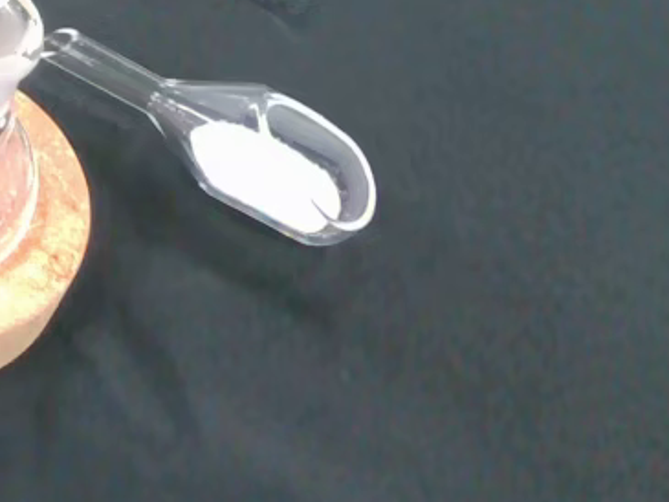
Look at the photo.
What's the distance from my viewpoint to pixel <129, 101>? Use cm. 31.9 cm
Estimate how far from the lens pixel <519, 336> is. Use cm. 36.1 cm
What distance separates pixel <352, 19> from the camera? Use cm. 39.5 cm
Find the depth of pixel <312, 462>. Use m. 0.303 m
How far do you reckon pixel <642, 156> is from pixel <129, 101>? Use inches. 8.1 in
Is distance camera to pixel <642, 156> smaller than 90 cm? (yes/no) yes
